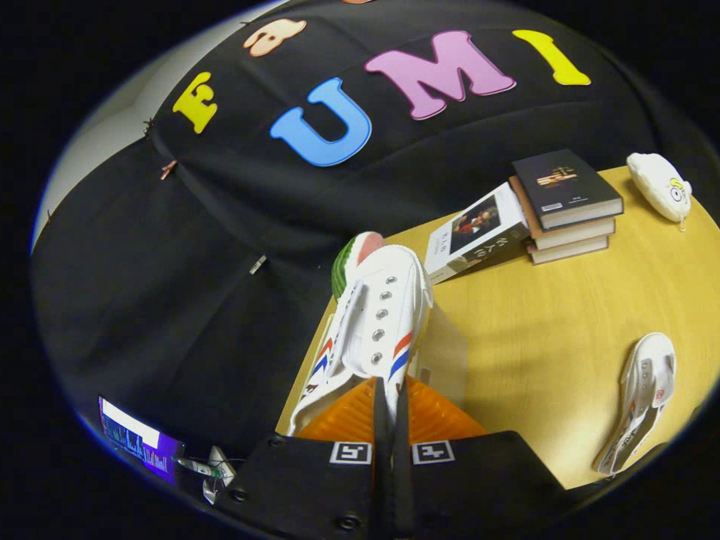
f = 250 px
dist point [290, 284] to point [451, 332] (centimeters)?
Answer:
approx 94.1 cm
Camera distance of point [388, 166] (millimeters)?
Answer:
731 mm from the camera.
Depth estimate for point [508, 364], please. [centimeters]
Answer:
Maybe 31.3 cm.
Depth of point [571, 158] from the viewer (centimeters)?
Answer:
About 35.0 cm.
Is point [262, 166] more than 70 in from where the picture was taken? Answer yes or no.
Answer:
no
